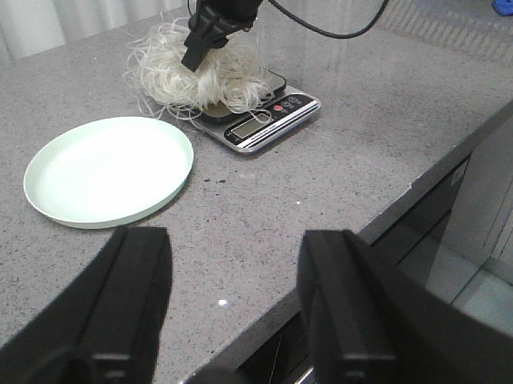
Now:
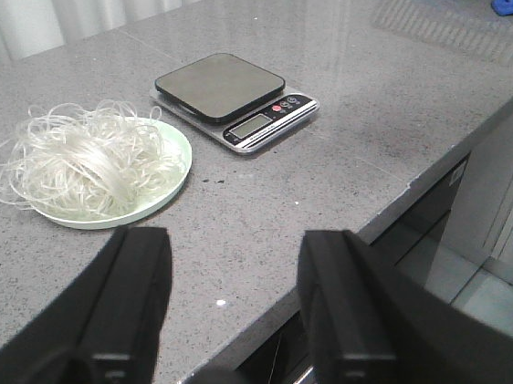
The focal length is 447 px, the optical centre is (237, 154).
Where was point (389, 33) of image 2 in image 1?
[390, 33]
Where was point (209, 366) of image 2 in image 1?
[210, 366]
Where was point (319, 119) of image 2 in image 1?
[321, 119]
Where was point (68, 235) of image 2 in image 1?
[70, 235]
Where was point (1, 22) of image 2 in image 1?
[2, 21]
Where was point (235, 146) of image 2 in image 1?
[236, 146]
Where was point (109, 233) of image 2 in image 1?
[110, 232]
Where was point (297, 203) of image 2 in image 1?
[298, 203]
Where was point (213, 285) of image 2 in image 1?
[214, 284]
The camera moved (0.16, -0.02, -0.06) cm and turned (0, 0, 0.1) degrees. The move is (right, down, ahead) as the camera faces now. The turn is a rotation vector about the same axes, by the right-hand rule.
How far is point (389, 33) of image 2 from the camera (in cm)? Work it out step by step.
Same point in image 1: (390, 33)
Lens distortion: small
Corrected for the turn = (390, 33) rotated by (0, 0, -0.1) degrees = (390, 33)
Disparity in x = 390 - 389 = 1 px, too small to triangulate
Depth ≈ 79.4 cm
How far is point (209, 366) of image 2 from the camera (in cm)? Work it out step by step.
Same point in image 1: (210, 366)
Lens distortion: small
Corrected for the turn = (210, 366) rotated by (0, 0, -0.1) degrees = (210, 366)
Disparity in x = 210 - 209 = 1 px, too small to triangulate
Depth ≈ 34.4 cm
